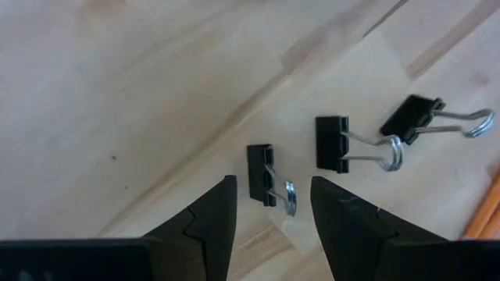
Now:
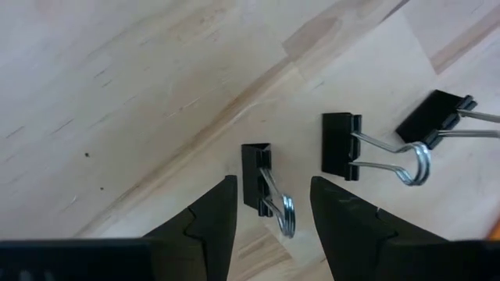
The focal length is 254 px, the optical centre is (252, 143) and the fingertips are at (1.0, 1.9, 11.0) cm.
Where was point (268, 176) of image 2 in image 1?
[272, 170]
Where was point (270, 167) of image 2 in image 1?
[273, 163]
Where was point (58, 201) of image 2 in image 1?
[87, 200]
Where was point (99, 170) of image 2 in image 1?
[124, 170]
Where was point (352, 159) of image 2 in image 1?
[342, 155]
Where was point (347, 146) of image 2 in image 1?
[337, 144]
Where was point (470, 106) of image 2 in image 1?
[440, 107]
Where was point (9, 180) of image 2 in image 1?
[44, 181]
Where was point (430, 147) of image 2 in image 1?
[408, 142]
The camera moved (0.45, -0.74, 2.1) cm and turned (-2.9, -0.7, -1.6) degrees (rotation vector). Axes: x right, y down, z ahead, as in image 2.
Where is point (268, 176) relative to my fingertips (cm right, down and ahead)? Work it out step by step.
Match in image 1: (272, 170)
Lens distortion: small
Corrected for the turn = (272, 170) rotated by (2.9, 0.7, 1.6) degrees = (274, 158)
Disparity in y = 158 - 176 = -18 px
Pixels from centre = 158 - 143 = 15 px
Depth = (focal length · move down - pixels from centre · move ahead) / disparity = (254 · (-0.74) - 15 · 2.1) / (-18) = (-187.96 - 31.5) / (-18) = -219.46 / (-18) = 12.2 cm
Right of the camera = (x - centre x) · depth / focal length = (268 - 252) · 12.2 / 254 = 0.8 cm
Down from the camera = (y - centre y) · depth / focal length = (176 - 143) · 12.2 / 254 = 1.6 cm
From the fingertips = (right, down, depth) - fingertips = (0.8, 1.6, 12.2) - (1.0, 1.9, 11.0) = (-0.2, -0.3, 1.2) cm
Between the fingers? maybe
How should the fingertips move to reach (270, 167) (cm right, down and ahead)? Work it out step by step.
Match in image 1: (273, 163)
Lens distortion: small
Corrected for the turn = (273, 163) rotated by (2.9, 0.7, 1.6) degrees = (276, 151)
Disparity in y = 151 - 167 = -16 px
Pixels from centre = 151 - 143 = 8 px
Depth = (focal length · move down - pixels from centre · move ahead) / disparity = (254 · (-0.74) - 8 · 2.1) / (-16) = (-187.96 - 16.8) / (-16) = -204.76 / (-16) = 12.8 cm
Right of the camera = (x - centre x) · depth / focal length = (270 - 252) · 12.8 / 254 = 0.9 cm
Down from the camera = (y - centre y) · depth / focal length = (167 - 143) · 12.8 / 254 = 1.2 cm
From the fingertips = (right, down, depth) - fingertips = (0.9, 1.2, 12.8) - (1.0, 1.9, 11.0) = (-0.1, -0.7, 1.8) cm
Between the fingers? no
